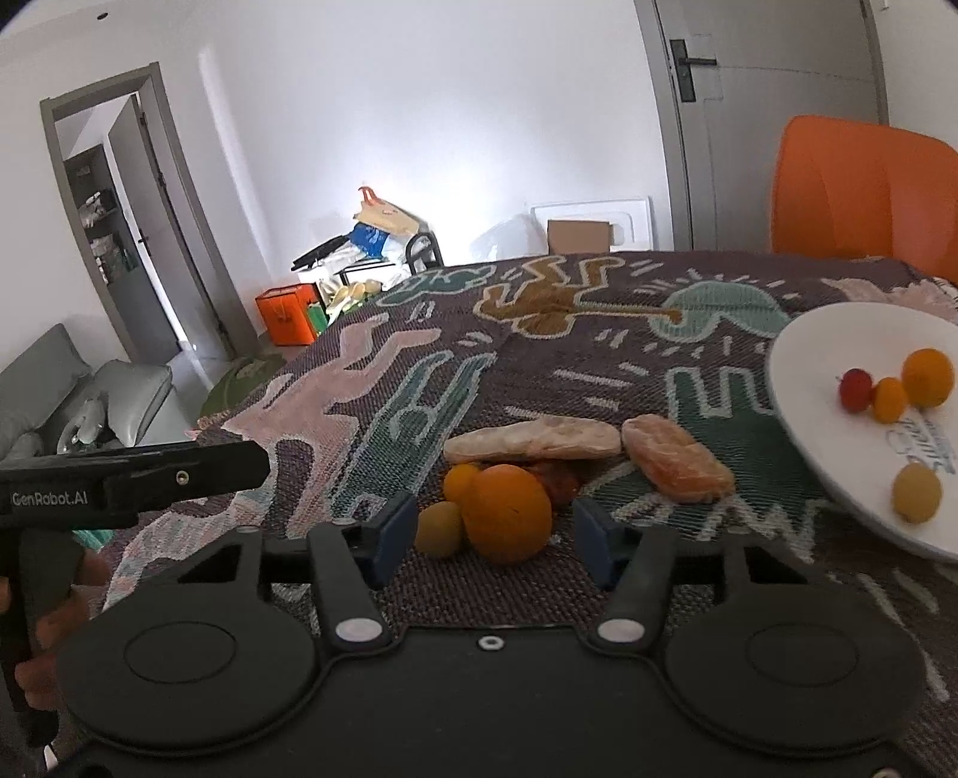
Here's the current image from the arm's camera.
How wide must the gripper open to fit around the orange seen at <507, 508>?
A. 14.4 centimetres
B. 3.8 centimetres
C. 7.4 centimetres
B. 3.8 centimetres
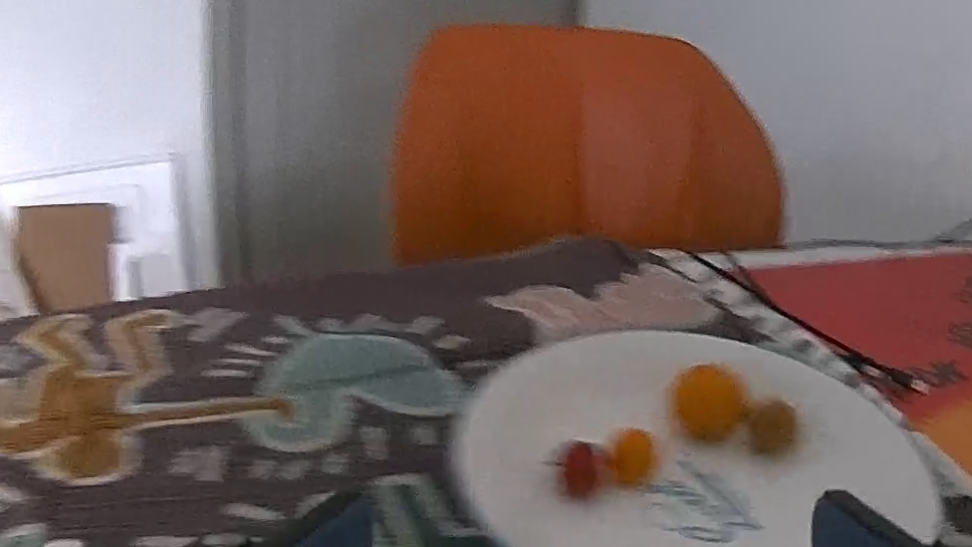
How wide must the gripper open to fit around the small orange fruit seen at <706, 398>?
A. 3.7 centimetres
B. 22.1 centimetres
C. 6.7 centimetres
D. 12.1 centimetres
A. 3.7 centimetres
